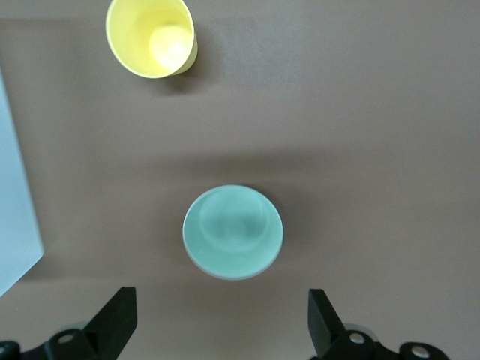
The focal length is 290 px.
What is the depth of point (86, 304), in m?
0.433
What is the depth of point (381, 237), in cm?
39.4
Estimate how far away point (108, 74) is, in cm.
33.9
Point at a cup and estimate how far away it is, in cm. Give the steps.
Position in the image: (232, 224)
Endpoints: (233, 184), (233, 279)
Apparent span = 279 - 184 = 95 px
True span ~ 12.1 cm
Distance = focal length * true span / apparent span = 290 * 12.1 / 95 = 36.9 cm
